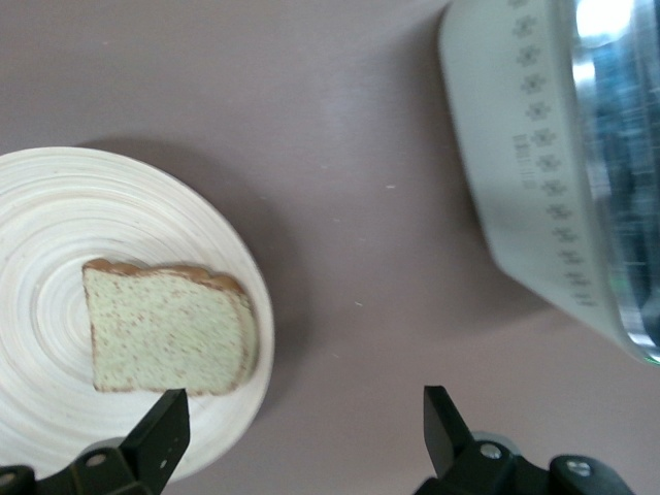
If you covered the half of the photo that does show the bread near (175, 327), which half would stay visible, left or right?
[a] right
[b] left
a

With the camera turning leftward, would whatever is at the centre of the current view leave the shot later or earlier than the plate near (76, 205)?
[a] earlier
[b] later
a

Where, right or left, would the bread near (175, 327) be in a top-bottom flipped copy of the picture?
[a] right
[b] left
b

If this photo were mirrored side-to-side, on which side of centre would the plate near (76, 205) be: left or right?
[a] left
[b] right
b

